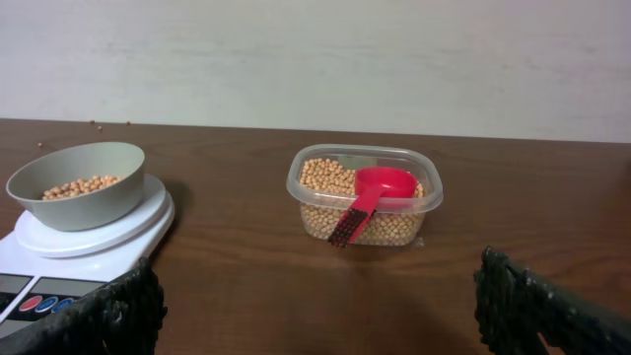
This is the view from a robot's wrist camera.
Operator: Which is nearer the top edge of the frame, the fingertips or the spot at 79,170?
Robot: the spot at 79,170
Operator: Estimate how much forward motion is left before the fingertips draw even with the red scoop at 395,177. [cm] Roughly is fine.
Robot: 25
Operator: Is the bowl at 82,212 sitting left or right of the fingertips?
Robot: left
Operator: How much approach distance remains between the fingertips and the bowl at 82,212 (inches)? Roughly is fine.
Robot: 7
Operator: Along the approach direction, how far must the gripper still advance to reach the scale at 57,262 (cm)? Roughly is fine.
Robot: 16
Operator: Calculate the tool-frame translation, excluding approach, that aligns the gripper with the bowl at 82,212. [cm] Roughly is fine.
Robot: left 21 / down 8
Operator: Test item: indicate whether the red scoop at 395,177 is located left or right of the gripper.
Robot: right
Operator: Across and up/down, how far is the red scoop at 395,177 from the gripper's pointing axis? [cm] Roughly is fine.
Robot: right 9 / down 8
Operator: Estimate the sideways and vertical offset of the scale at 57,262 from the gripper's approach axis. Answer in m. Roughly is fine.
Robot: left 0.24 / down 0.12
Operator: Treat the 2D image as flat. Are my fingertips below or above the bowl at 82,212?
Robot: below
